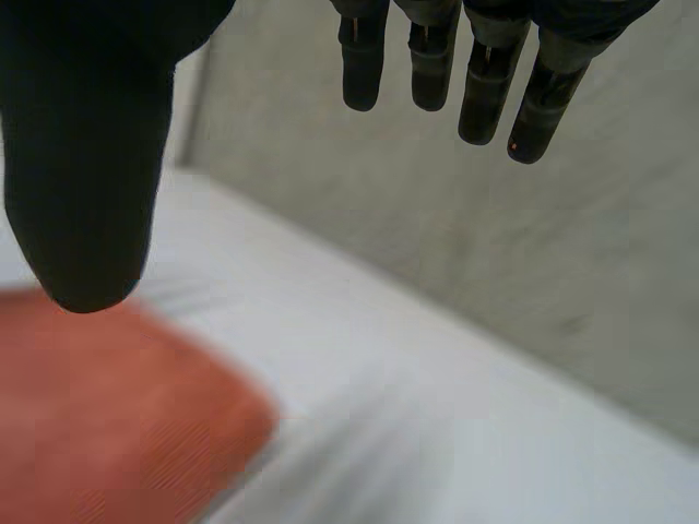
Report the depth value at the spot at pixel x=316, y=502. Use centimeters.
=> I'd estimate 28.2 centimeters.
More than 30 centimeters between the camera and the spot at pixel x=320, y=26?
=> Yep.
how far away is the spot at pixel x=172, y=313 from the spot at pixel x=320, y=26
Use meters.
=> Roughly 0.532 meters in a straight line.
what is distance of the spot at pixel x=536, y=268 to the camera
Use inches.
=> 23.0 inches or so.
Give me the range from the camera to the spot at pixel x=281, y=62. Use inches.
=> Looks like 29.5 inches.
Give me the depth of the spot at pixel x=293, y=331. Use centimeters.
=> Around 46.2 centimeters.
